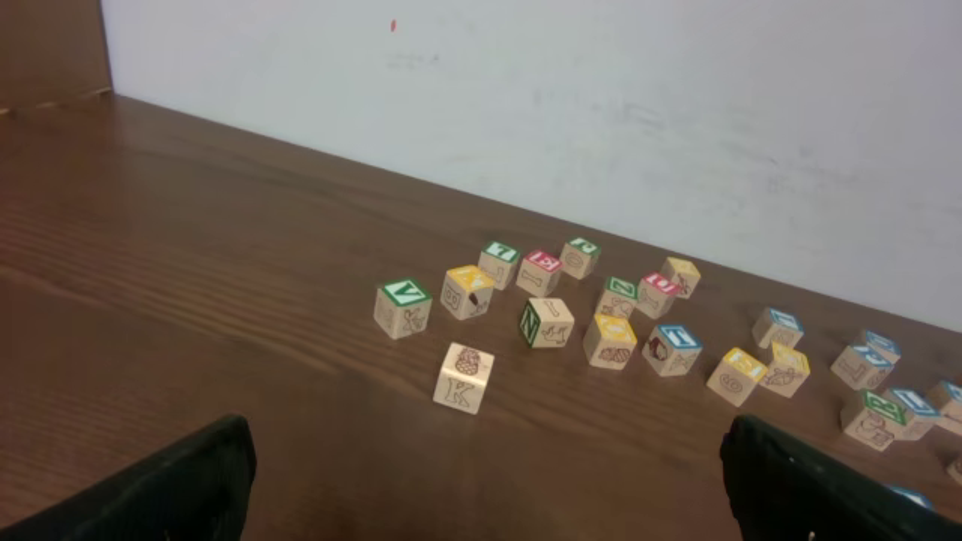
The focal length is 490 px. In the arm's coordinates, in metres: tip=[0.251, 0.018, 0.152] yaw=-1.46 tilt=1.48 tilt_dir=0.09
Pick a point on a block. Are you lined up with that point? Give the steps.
Block: pixel (402, 299)
Going straight down, the gripper lands: below the picture
Offset right in the picture ≈ -0.025 m
Offset up in the picture ≈ 0.226 m
Picture right, in the arm's axes = (cos(yaw), sin(yaw)) = (cos(-1.46), sin(-1.46)) = (0.111, -0.994)
Picture up, in the arm's axes = (-sin(yaw), cos(yaw)) = (0.994, 0.111)
Move = offset right * picture right + offset up * picture up = -0.025 * (0.111, -0.994) + 0.226 * (0.994, 0.111) = (0.222, 0.050) m
Target = tip + move = (0.251, 0.018) + (0.222, 0.050) = (0.473, 0.068) m
Length of the move = sqrt(0.222^2 + 0.050^2) = 0.228 m
Lined up (within 0.02 m)? 0.228 >= 0.02, so no
